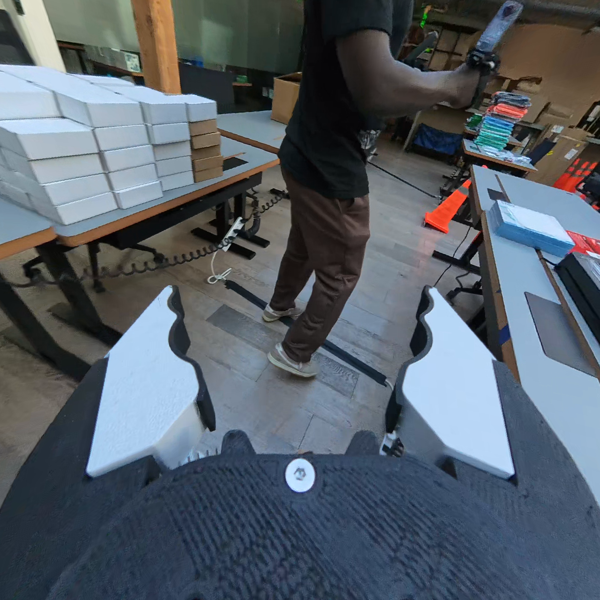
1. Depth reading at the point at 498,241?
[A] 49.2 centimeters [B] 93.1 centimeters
[B] 93.1 centimeters
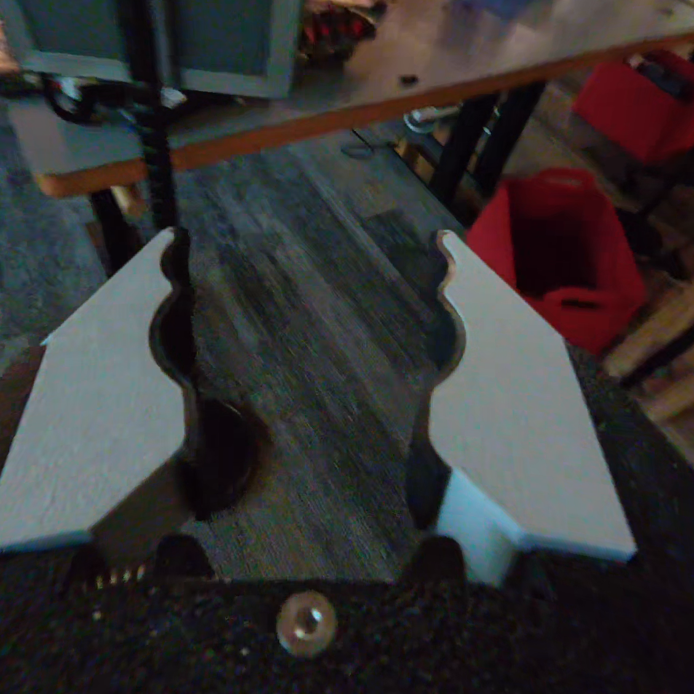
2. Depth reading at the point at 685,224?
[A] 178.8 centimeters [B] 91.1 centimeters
[A] 178.8 centimeters
